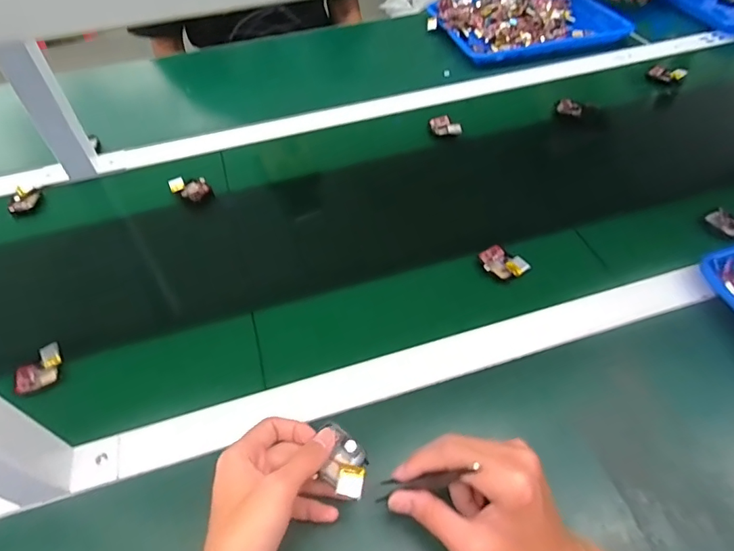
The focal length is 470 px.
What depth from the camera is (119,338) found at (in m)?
0.836

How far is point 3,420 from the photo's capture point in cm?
34.2

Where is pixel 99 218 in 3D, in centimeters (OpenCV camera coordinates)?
(-42.7, -9.3, 71.7)

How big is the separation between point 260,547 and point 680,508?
1.113 ft

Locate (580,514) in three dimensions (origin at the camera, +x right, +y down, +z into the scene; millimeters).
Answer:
(175, 195, 423)

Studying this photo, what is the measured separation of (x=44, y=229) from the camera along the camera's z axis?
26.20 inches

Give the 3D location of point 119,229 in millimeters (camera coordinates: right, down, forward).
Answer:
(-436, -84, 796)

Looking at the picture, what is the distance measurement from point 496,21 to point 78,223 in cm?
81.7

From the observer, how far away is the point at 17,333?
2.452 ft

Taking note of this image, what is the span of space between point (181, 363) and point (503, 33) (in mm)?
770

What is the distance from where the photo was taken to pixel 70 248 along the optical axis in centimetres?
77.4

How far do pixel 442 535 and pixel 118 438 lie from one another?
0.988 ft

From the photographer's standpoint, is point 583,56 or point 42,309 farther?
point 583,56

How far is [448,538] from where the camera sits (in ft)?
1.150

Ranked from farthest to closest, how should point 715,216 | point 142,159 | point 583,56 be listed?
point 583,56
point 142,159
point 715,216

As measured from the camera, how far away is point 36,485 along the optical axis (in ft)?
1.260

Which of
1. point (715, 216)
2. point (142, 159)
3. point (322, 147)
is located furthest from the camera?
point (322, 147)

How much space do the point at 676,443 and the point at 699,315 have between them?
138mm

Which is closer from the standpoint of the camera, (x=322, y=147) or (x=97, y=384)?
(x=97, y=384)

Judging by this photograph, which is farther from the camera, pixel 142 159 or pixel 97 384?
pixel 142 159

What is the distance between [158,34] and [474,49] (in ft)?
2.322

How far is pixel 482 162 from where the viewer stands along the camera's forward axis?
1174 mm

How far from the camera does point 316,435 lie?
0.392 metres
